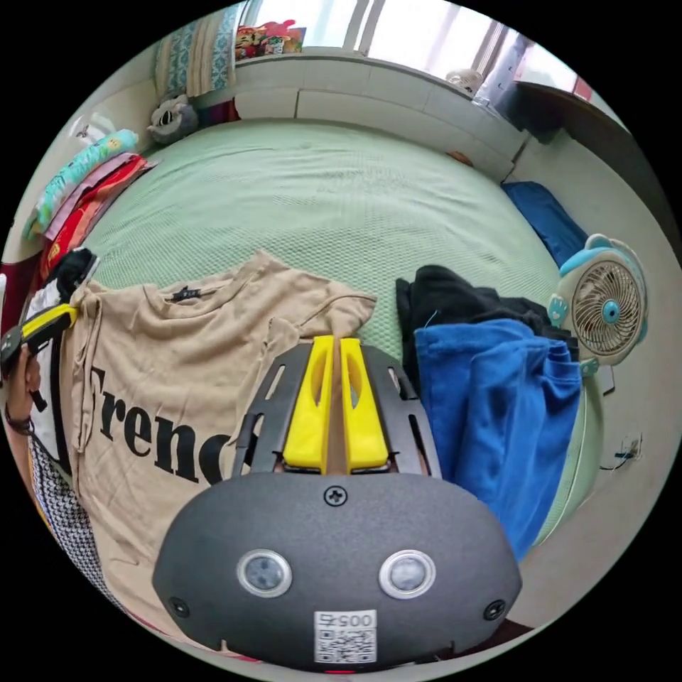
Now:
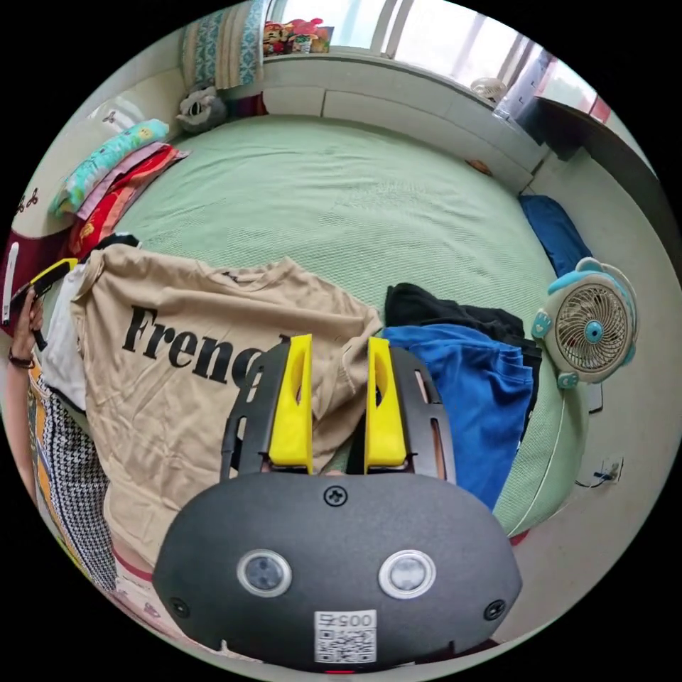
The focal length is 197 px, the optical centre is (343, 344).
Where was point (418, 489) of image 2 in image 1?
on the gripper
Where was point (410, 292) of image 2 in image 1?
[442, 277]
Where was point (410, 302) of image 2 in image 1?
[445, 291]
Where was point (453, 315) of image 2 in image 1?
[499, 307]
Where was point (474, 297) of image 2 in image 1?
[492, 286]
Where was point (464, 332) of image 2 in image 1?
[520, 329]
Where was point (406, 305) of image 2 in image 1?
[440, 295]
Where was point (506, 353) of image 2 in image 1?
[553, 350]
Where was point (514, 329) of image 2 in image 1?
[543, 319]
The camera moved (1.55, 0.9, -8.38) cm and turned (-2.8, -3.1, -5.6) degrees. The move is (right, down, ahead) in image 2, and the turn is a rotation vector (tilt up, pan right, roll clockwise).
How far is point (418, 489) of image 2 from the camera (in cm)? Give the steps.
Match in image 1: it moves with the camera, so can't triangulate
Depth ≈ 4.4 cm
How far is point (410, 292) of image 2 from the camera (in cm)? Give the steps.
Match in image 1: (442, 277)
Lens distortion: too large to triangulate
Depth ≈ 23.0 cm
